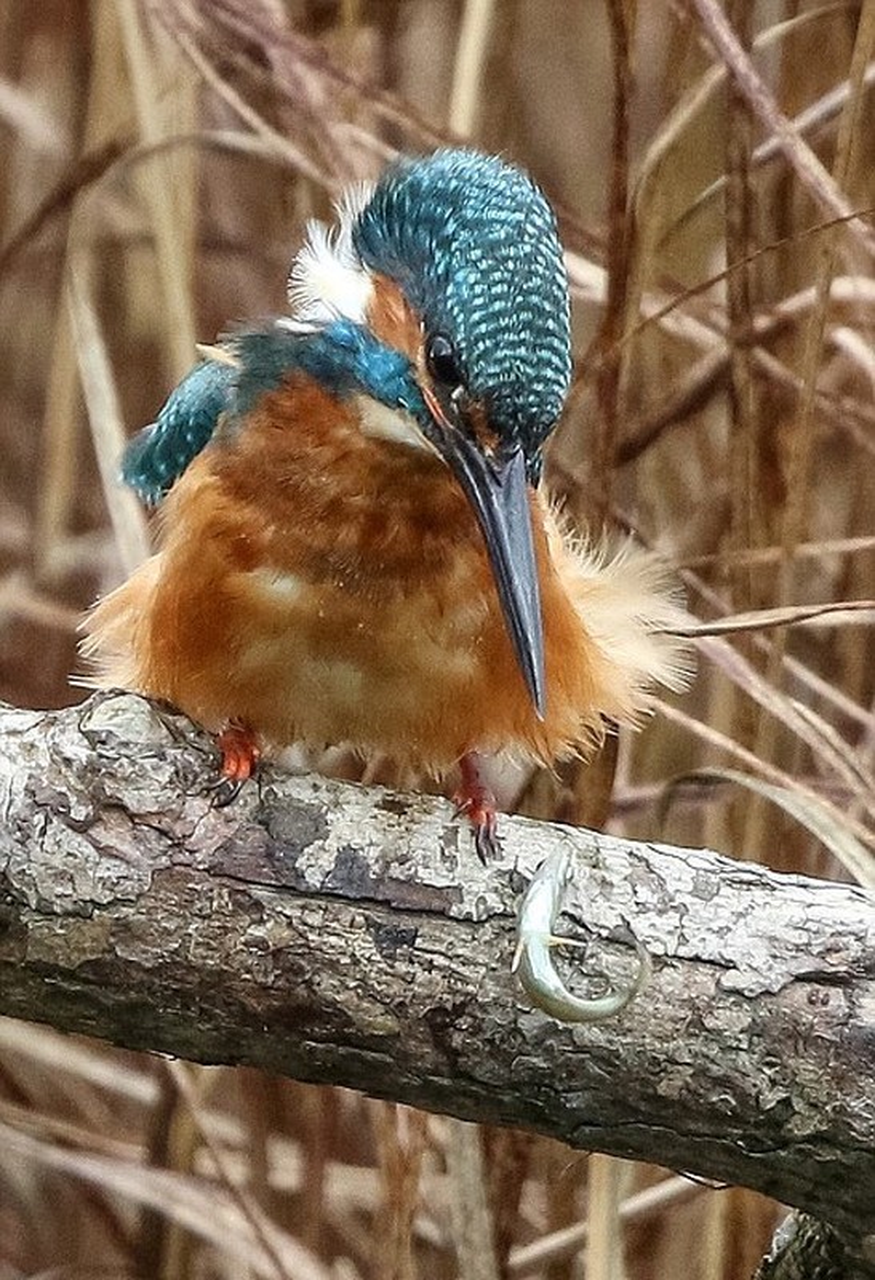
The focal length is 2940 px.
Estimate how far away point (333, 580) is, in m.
0.405
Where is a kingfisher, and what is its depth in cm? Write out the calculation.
Position in the image: (391, 509)
Edges: (367, 754), (419, 159)
Span in pixels = √((419 − 367)² + (754 − 159)²) = 597 px
Physical span ≈ 8.3 cm
Depth = focal length × physical span / span in pixels = 2940 × 8.3 / 597 = 40.9 cm
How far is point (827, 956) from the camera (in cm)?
35.3
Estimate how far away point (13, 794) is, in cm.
36.0
